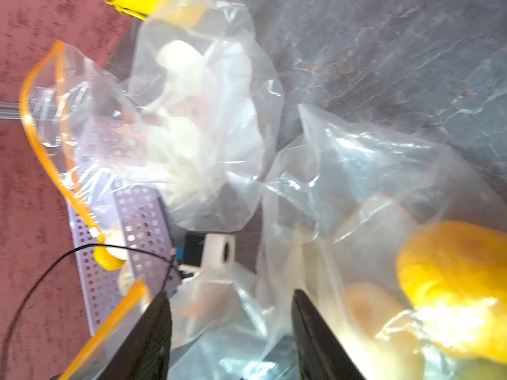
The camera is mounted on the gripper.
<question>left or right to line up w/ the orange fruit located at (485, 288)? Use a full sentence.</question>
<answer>The orange fruit located at (485, 288) is positioned to the gripper's right.</answer>
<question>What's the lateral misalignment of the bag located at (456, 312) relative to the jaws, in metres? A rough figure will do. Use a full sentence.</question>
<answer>The off-center distance of the bag located at (456, 312) from the gripper centerline is 0.12 metres to the right.</answer>
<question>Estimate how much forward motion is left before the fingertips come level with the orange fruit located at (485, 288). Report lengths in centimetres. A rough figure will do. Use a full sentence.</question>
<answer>In the gripper's forward direction, the gap from the tips to the orange fruit located at (485, 288) measures 3 centimetres.</answer>
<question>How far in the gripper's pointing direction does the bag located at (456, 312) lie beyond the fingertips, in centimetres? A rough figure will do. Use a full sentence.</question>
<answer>The remaining forward travel before the fingers are even with the bag located at (456, 312) is 3 centimetres.</answer>
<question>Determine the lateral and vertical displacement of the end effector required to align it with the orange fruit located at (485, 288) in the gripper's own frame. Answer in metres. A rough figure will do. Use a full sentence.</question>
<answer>The in-plane displacement from the gripper axis to the orange fruit located at (485, 288) amounts to 0.13 metres to the right and 0.03 metres down.</answer>
